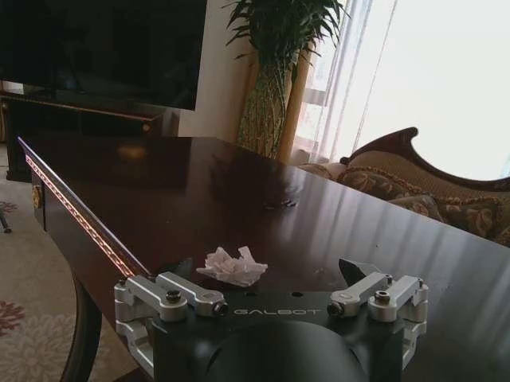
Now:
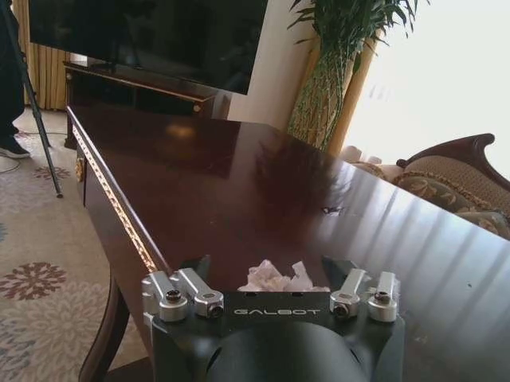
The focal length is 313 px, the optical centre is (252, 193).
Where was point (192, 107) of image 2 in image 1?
[141, 127]
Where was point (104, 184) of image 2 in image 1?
[67, 204]
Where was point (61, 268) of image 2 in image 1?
[18, 305]
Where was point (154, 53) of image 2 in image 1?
[96, 76]
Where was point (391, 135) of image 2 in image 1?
[334, 136]
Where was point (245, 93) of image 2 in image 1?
[193, 109]
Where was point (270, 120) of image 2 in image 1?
[220, 133]
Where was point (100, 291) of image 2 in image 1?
[64, 322]
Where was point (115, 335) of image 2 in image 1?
[87, 355]
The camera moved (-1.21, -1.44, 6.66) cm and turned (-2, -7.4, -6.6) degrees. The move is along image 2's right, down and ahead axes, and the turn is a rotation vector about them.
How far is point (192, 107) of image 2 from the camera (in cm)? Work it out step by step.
In image 1: (141, 127)
Lens distortion: small
Corrected for the turn = (141, 127) rotated by (2, 7.4, 6.6) degrees = (193, 108)
Shift in x = 193 - 192 = 1 px, too small to triangulate
Depth by eye: about 224.3 cm
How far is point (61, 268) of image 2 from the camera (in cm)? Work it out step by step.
In image 1: (18, 305)
Lens distortion: small
Corrected for the turn = (18, 305) rotated by (2, 7.4, 6.6) degrees = (68, 261)
Shift in x = 68 - 61 = 7 px, too small to triangulate
Depth by eye: about 124.7 cm
